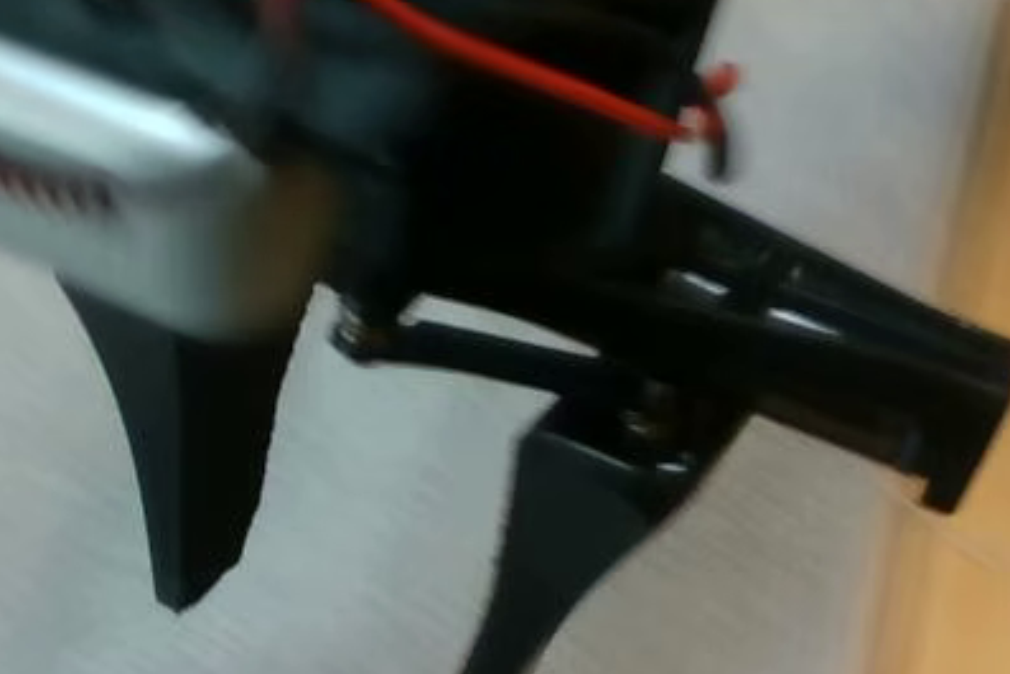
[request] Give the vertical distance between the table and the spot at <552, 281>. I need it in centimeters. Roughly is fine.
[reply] approx. 28 cm
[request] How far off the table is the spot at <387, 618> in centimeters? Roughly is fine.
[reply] approx. 0 cm
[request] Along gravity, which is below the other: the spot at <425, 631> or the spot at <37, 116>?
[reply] the spot at <425, 631>
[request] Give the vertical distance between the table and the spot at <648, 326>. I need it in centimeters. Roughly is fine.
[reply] approx. 27 cm
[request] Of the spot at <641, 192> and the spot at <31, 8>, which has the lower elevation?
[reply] the spot at <641, 192>
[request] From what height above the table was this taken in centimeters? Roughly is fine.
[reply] approx. 43 cm
